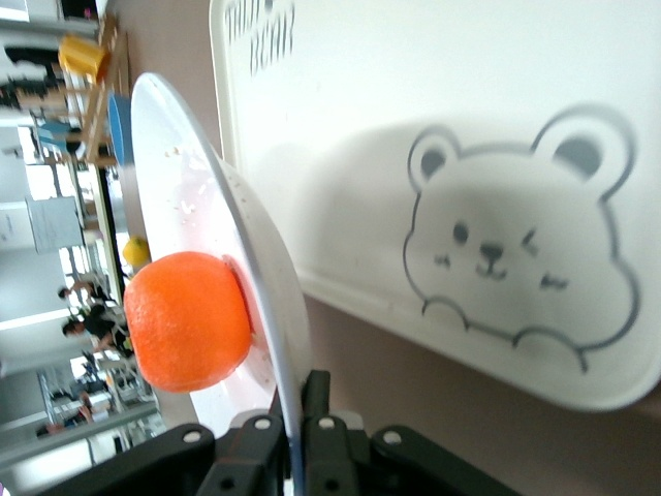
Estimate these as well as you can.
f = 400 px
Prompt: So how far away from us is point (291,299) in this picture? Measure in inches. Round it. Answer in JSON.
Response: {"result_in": 6}

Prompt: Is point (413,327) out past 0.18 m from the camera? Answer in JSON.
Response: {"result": true}

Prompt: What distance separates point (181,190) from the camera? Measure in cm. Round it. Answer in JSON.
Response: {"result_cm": 23}

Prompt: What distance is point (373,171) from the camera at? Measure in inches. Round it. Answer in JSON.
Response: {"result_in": 10}

